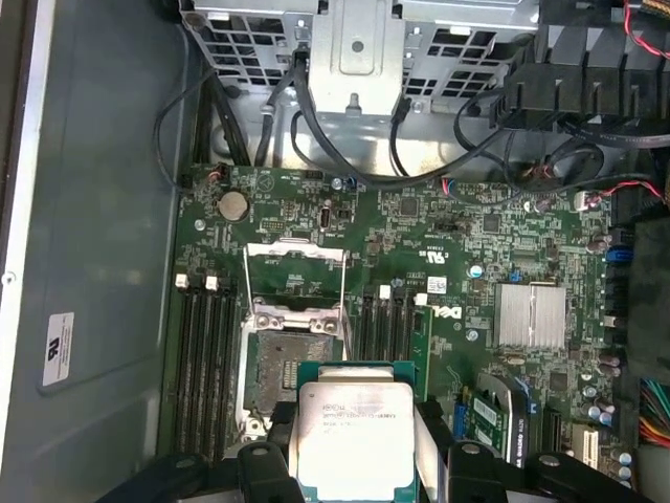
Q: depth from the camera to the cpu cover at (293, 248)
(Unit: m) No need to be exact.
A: 0.29 m
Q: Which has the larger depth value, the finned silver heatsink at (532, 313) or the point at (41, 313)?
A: the finned silver heatsink at (532, 313)
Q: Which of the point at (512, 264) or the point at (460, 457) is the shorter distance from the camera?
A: the point at (460, 457)
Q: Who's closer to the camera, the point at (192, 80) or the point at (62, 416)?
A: the point at (62, 416)
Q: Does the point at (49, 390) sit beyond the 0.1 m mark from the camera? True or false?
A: true
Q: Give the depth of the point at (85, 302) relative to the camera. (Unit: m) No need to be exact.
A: 0.20 m
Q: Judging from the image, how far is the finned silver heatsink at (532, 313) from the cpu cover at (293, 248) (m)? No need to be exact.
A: 0.17 m
